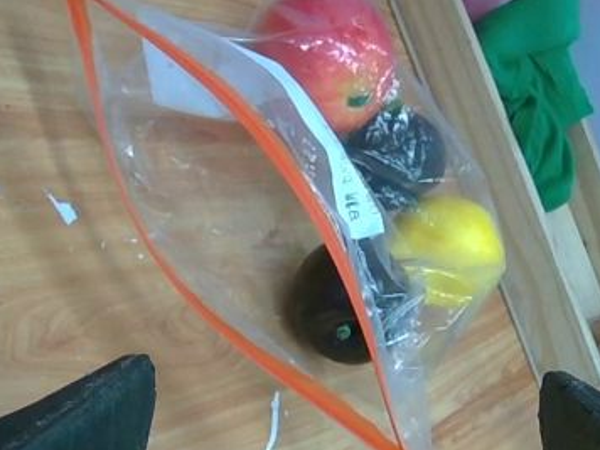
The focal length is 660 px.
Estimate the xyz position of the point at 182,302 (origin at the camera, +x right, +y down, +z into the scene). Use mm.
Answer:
(-54, 36, 308)

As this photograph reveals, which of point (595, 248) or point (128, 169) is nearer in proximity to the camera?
point (128, 169)

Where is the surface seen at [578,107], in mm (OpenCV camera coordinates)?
(288, -121, 675)

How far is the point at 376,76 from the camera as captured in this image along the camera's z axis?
36.5 cm

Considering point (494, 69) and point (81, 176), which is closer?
point (81, 176)

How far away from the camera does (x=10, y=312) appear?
25.0cm

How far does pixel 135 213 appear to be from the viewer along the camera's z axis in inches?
12.07

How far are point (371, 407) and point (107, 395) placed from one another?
271 mm

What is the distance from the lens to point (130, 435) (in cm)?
13.3

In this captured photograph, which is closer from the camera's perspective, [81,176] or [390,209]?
[81,176]

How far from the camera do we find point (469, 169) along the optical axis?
1.287 ft

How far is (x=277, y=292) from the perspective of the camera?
35.2 centimetres

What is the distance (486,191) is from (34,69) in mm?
254

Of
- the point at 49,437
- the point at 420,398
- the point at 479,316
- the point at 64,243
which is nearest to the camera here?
the point at 49,437

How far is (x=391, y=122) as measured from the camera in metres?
0.38

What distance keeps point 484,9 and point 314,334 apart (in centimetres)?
37.0

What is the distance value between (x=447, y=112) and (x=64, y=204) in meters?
0.35

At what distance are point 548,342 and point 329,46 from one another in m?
0.31

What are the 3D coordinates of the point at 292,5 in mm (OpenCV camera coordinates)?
(-3, -112, 354)

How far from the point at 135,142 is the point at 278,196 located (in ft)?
0.30

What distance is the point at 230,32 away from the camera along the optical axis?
40.2 centimetres

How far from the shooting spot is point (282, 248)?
36.8 centimetres

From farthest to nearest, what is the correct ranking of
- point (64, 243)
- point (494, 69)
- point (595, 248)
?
point (595, 248) → point (494, 69) → point (64, 243)
